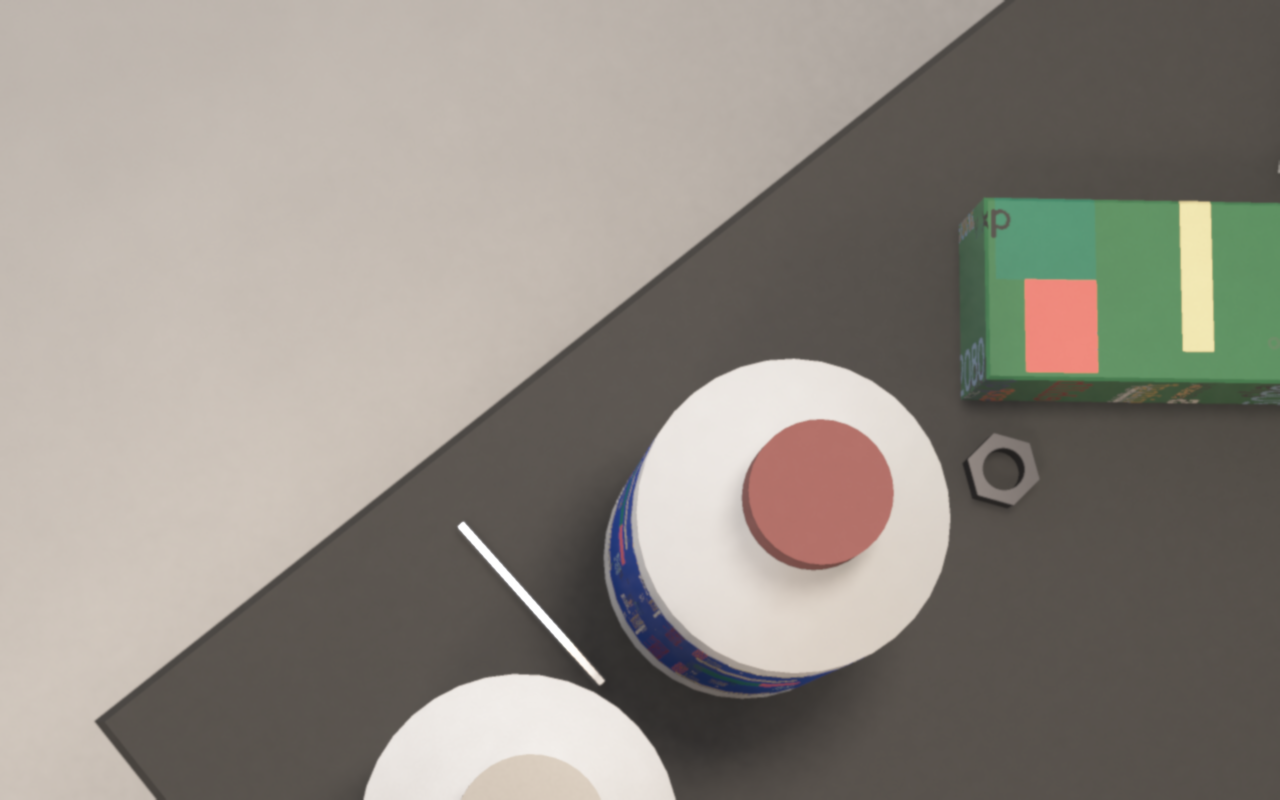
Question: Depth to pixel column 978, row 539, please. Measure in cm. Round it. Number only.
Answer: 81

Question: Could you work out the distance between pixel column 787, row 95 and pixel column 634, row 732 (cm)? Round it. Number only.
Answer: 110

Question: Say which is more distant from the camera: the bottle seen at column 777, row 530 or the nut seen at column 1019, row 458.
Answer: nut

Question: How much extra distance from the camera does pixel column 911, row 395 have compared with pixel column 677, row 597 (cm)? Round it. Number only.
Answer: 12

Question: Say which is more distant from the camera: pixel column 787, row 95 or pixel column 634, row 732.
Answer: pixel column 787, row 95

